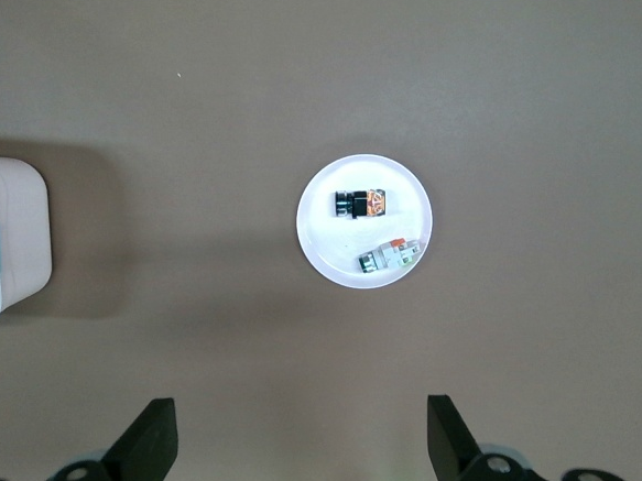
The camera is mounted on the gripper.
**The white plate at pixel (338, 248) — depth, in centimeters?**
Approximately 60.1 centimeters

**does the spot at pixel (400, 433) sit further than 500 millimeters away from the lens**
Yes

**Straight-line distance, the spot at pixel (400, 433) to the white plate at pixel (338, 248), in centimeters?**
Approximately 30.5 centimeters

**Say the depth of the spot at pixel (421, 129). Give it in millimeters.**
Approximately 572 millimeters

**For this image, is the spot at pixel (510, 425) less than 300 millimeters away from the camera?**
No

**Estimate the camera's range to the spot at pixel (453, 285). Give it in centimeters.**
Approximately 60.3 centimeters

